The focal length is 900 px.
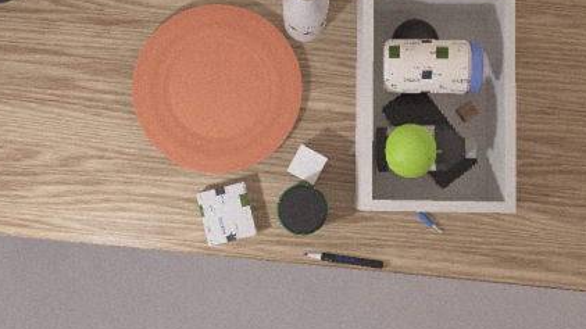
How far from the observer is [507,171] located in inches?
46.07

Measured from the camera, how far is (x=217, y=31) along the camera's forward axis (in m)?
1.29

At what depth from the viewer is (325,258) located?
1.28 m

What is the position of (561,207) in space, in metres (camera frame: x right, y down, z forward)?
(0.383, 0.061, 1.289)

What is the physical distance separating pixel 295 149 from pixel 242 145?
0.08 metres

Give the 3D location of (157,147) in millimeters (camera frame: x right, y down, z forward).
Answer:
(-191, -24, 1276)

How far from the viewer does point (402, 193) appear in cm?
128.7

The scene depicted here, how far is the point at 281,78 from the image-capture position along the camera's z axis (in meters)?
1.28

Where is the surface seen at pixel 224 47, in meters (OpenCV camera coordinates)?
(-0.099, -0.168, 1.292)

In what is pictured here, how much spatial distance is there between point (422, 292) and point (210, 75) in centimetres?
100.4

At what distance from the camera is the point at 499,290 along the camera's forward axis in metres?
2.10

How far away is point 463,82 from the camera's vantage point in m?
1.17

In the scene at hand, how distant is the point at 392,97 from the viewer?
129.0 centimetres

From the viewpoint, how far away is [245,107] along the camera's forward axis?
1289mm
